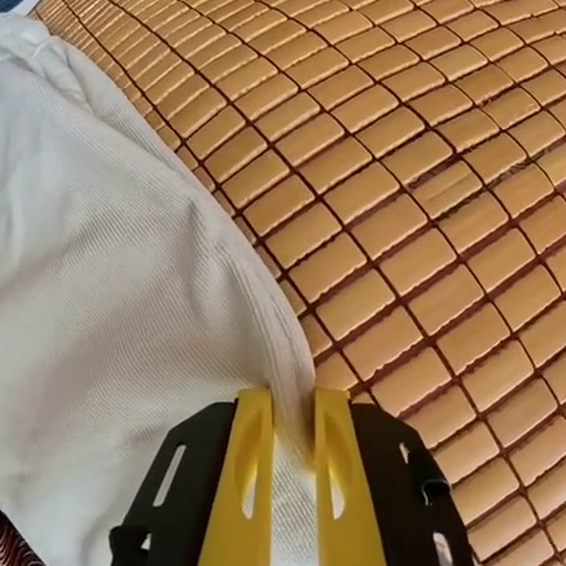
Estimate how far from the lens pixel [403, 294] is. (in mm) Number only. 190
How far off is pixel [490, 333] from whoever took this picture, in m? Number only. 0.176
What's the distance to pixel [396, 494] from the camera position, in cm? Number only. 6.9
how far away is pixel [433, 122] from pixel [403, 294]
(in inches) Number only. 4.7
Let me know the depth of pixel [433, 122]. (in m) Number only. 0.219
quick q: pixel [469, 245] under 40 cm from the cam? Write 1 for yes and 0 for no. 1
